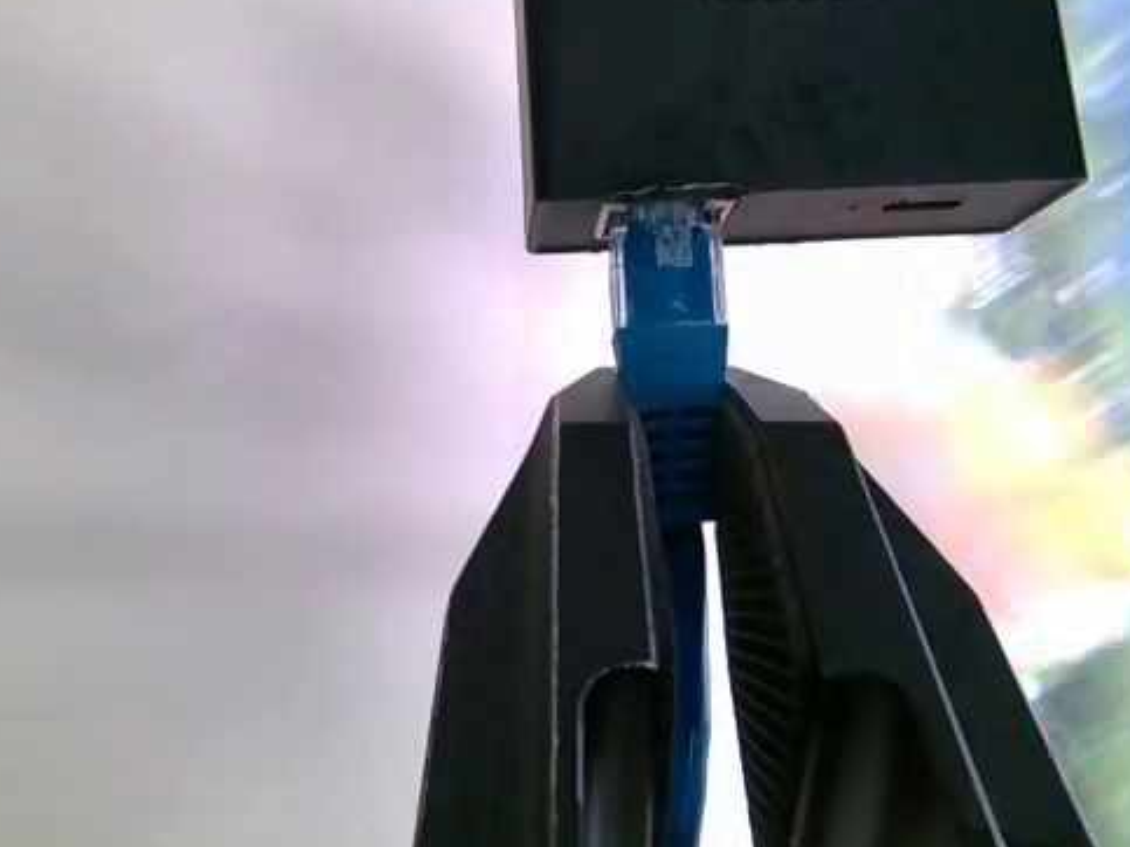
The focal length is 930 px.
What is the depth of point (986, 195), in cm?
8.8
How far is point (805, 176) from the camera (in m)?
0.086
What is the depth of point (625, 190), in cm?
8.5
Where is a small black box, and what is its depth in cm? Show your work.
Location: (787, 5)
Opposite edges: (519, 34), (1057, 8)
Size in the image = √((1057 - 519)² + (34 - 8)²) = 539 px
Physical size ≈ 5.2 cm
Depth = focal length × physical size / size in the image = 930 × 5.2 / 539 = 9.0 cm
